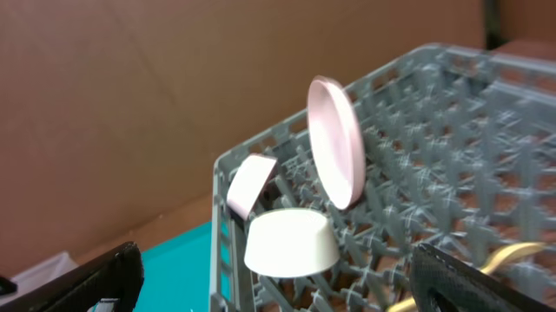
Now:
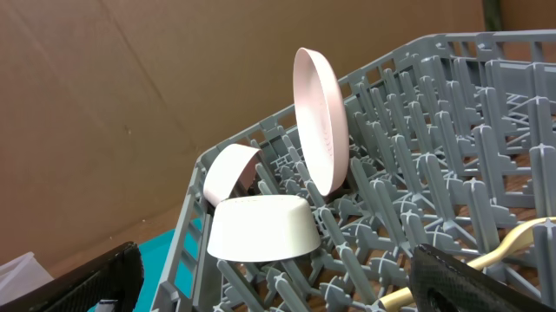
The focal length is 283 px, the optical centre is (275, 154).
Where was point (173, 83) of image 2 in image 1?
[187, 91]
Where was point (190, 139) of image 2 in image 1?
[204, 142]
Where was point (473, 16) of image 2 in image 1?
[473, 23]
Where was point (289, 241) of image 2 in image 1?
[316, 258]
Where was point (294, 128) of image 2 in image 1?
[304, 133]
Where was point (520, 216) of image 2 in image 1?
[504, 232]
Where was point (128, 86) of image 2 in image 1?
[143, 94]
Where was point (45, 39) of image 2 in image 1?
[61, 52]
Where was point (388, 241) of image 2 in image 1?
[396, 251]
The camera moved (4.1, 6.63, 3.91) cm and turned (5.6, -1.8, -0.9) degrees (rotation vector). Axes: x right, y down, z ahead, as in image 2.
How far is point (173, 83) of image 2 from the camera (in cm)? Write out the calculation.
Match in image 1: (187, 91)
Lens distortion: small
Corrected for the turn = (187, 91) rotated by (-5.6, 1.8, 0.9) degrees = (199, 119)
Parallax in y = 119 - 83 = 36 px
Pixels from centre = 119 - 154 = -35 px
Depth = (focal length * move down - pixels from centre * move ahead) / parallax = (283 * 6.63 - (-35) * 3.91) / 36 = (1876.29 - (-136.85)) / 36 = 2013.14 / 36 = 55.9 cm
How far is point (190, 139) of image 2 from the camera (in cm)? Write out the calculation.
Match in image 1: (204, 142)
Lens distortion: small
Corrected for the turn = (204, 142) rotated by (-5.6, 1.8, 0.9) degrees = (213, 169)
Parallax in y = 169 - 139 = 30 px
Pixels from centre = 169 - 154 = 15 px
Depth = (focal length * move down - pixels from centre * move ahead) / parallax = (283 * 6.63 - 15 * 3.91) / 30 = (1876.29 - 58.65) / 30 = 1817.64 / 30 = 60.6 cm
